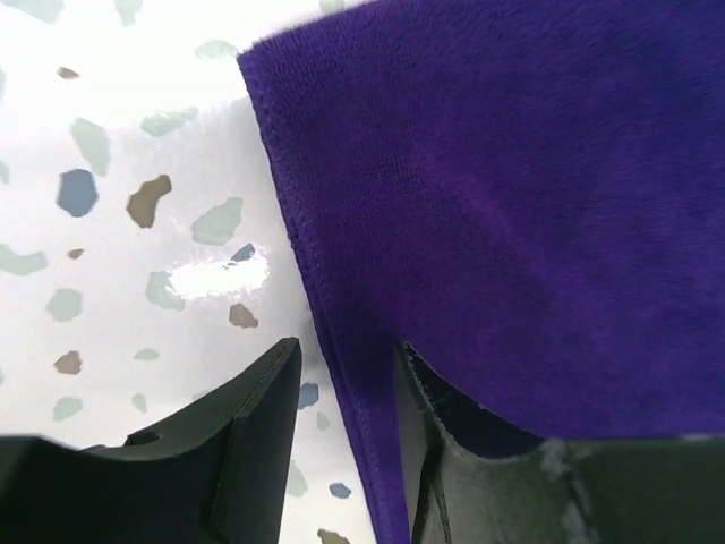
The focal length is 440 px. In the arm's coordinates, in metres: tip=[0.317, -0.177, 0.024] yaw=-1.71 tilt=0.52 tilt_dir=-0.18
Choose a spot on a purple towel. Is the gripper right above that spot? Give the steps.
Purple towel: pixel (500, 169)
Spot straight below the gripper: (345, 338)
Error right in the image ≈ 0.048 m
Error up in the image ≈ 0.058 m
Image right, in the arm's axes = (cos(yaw), sin(yaw)) = (cos(-1.71), sin(-1.71)) = (-0.139, -0.990)
Image up, in the arm's axes = (-sin(yaw), cos(yaw)) = (0.990, -0.139)
Move = error right × image right + error up × image up = 0.048 × (-0.139, -0.990) + 0.058 × (0.990, -0.139) = (0.051, -0.056) m
New position = tip + move = (0.317, -0.177) + (0.051, -0.056) = (0.368, -0.233) m
Distance to move = √(0.051² + (-0.056)²) = 0.076 m
Lined up (within 0.02 m)? 0.076 ≥ 0.02, so no
